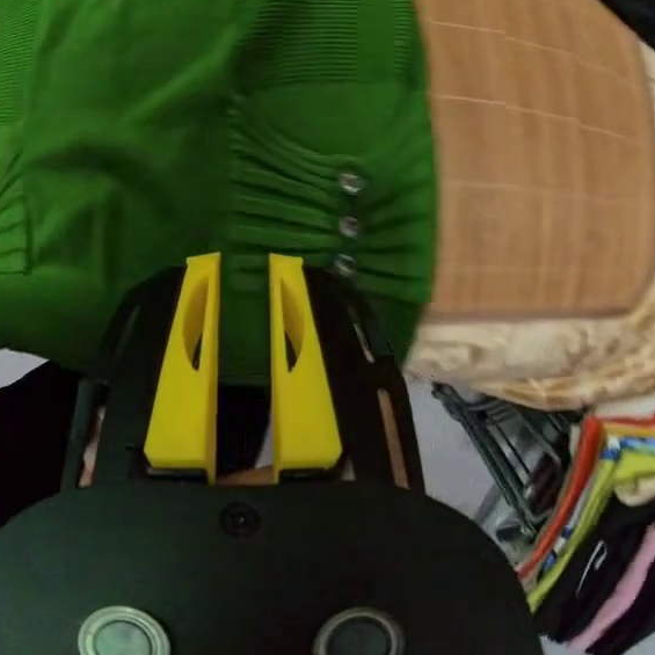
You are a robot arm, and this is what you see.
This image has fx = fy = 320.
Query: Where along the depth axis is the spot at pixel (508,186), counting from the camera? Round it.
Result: 0.29 metres.
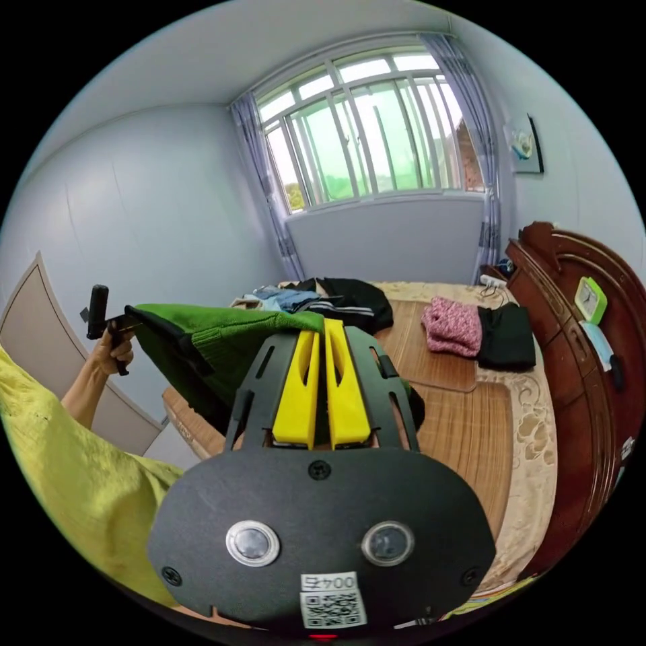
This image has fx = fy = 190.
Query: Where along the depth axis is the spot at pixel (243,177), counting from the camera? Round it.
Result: 2.04 metres.
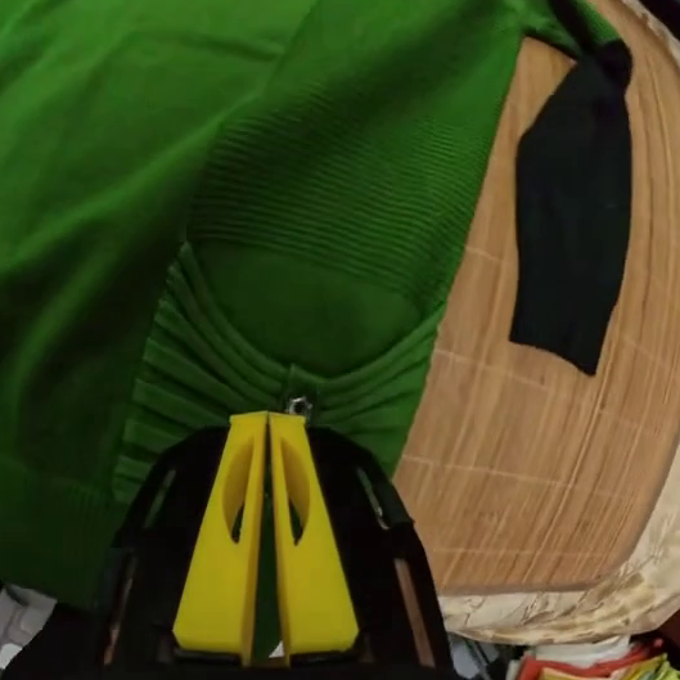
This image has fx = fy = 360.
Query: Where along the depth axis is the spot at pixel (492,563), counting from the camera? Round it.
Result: 0.31 metres.
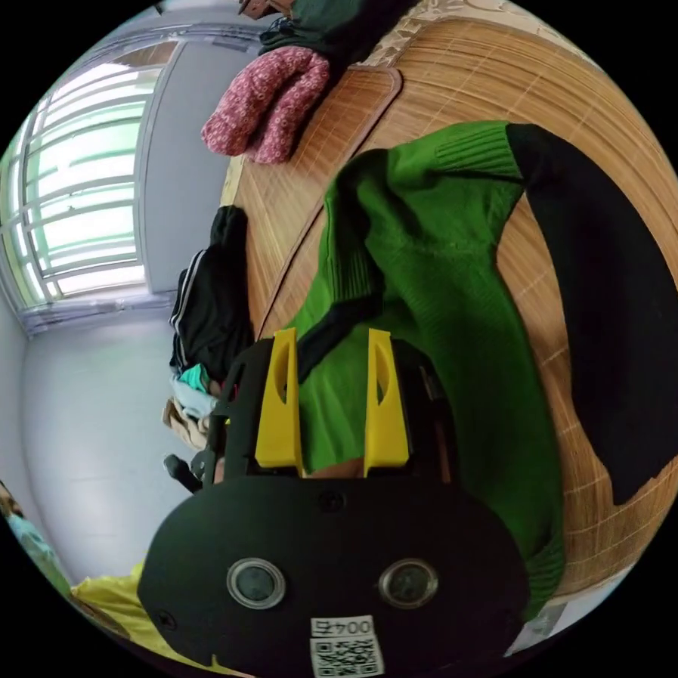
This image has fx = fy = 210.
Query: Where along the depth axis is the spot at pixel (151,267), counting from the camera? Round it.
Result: 1.80 metres.
